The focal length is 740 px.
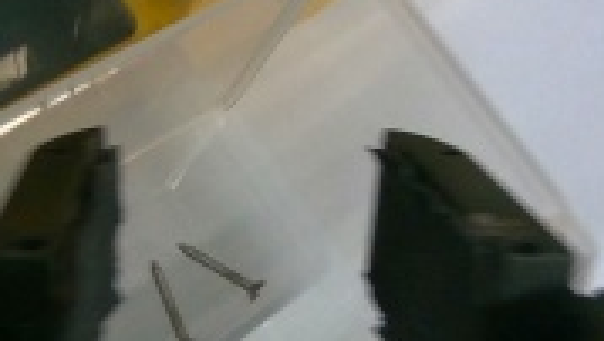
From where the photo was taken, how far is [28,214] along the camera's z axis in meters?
0.079

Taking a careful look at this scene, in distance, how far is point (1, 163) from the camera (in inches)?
4.49

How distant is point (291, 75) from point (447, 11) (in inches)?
2.78

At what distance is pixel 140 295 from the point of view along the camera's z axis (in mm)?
207

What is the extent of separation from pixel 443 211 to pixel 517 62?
0.212 metres

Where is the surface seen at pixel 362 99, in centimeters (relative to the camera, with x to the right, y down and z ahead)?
(2.0, -2.4, 25.8)

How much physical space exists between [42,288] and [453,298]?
4.5 cm

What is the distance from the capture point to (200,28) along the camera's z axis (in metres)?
0.135

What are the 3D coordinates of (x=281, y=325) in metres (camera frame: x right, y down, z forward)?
(-0.007, 0.046, 0.220)

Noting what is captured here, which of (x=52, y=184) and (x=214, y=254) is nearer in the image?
(x=52, y=184)

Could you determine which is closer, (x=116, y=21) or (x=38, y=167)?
(x=38, y=167)

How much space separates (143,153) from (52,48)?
42mm

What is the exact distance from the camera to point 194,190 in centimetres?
22.4

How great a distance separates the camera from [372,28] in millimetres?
269

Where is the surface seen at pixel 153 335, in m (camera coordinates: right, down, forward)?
(-0.042, 0.047, 0.204)

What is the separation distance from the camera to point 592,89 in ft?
0.967

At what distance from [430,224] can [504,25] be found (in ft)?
0.713

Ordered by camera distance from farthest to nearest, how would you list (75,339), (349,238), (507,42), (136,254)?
(507,42) > (349,238) > (136,254) > (75,339)

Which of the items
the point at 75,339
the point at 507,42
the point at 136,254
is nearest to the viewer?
the point at 75,339

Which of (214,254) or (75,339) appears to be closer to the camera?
(75,339)

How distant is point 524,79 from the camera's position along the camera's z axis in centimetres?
28.5

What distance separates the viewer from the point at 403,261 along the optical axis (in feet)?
0.327
